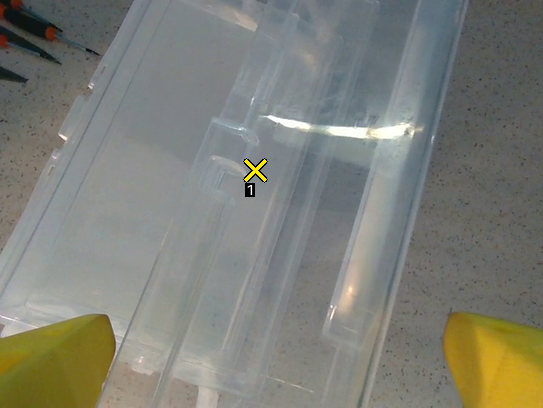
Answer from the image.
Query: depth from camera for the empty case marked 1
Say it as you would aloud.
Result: Thirty-one centimetres.
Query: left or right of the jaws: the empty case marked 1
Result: Left.
